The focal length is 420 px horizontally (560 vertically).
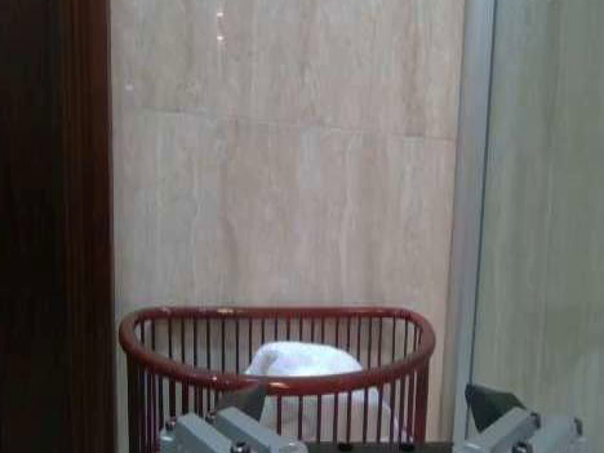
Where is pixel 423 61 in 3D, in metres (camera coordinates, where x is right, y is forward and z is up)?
(0.180, 0.612, 0.181)

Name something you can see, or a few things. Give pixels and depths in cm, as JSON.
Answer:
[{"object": "hamper", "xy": [186, 386], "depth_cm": 40.0}, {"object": "towel", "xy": [302, 364], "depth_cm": 44.1}]

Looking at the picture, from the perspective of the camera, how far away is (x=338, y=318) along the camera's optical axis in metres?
0.603

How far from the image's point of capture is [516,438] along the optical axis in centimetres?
13.5

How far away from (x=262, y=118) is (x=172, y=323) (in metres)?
0.240

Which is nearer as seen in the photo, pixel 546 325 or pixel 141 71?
pixel 546 325

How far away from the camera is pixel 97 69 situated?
54.0 centimetres

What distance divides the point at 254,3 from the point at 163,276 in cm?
29.9

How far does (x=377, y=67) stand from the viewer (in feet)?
1.981

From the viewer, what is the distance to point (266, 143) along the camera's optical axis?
59.0cm

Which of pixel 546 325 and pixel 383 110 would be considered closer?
pixel 546 325

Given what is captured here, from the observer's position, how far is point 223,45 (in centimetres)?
57.6

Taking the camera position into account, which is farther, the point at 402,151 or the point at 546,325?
the point at 402,151

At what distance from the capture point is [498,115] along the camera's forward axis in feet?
1.833

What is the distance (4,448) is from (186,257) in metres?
0.371

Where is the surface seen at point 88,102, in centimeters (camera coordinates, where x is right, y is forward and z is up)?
(-25.6, 54.3, 11.1)

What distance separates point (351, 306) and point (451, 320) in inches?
6.01

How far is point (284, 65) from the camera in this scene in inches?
23.12
